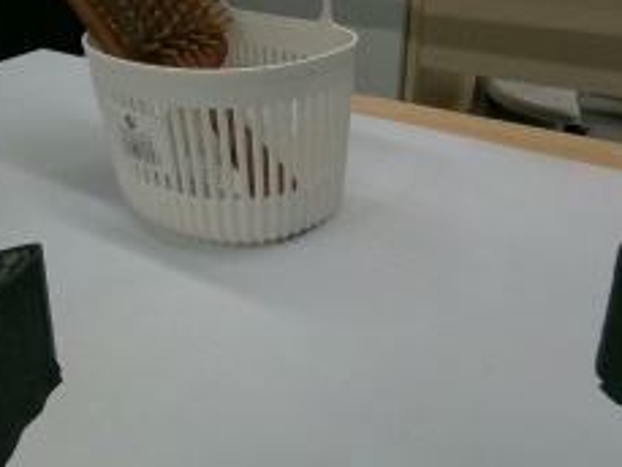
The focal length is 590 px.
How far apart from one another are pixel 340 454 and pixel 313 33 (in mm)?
230

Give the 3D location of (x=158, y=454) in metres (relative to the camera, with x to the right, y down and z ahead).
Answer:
(-0.056, 0.081, 0.213)

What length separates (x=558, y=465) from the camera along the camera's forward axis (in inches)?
8.33

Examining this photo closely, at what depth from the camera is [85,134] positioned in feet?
1.517

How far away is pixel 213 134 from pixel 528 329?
0.172 metres

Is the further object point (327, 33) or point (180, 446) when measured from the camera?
point (327, 33)

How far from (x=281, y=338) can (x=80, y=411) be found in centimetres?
8.9

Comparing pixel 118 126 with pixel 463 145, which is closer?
pixel 118 126

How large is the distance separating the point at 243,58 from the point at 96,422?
246mm

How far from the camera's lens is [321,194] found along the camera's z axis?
1.078 feet

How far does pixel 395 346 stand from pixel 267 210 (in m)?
0.101

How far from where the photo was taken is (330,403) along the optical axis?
0.234 metres

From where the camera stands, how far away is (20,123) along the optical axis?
0.482 meters

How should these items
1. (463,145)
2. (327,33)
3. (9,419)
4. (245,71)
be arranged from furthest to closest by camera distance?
(463,145) → (327,33) → (245,71) → (9,419)

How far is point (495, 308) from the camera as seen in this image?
28.3 centimetres

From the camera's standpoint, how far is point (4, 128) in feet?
1.546

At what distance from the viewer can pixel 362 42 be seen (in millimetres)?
1567

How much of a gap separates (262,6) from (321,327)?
1.578 m

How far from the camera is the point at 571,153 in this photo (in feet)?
1.509

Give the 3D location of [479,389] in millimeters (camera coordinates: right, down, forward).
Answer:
(67, 62, 241)

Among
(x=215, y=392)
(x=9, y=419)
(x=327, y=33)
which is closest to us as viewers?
(x=9, y=419)

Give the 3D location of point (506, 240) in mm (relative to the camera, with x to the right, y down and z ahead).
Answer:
(107, 4, 332)

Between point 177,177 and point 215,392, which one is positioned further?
point 177,177
